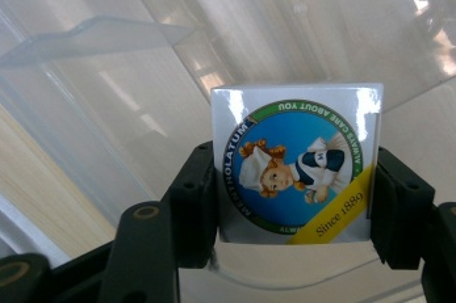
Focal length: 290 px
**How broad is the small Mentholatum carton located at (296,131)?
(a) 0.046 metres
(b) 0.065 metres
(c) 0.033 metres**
(a) 0.046 metres

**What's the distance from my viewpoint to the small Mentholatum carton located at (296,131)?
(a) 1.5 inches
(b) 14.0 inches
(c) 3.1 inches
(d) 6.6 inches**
(c) 3.1 inches

